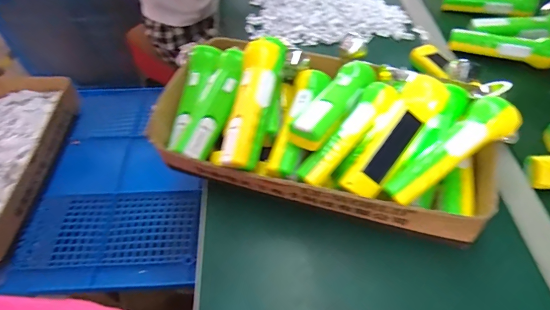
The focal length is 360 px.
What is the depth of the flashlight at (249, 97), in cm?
45.9
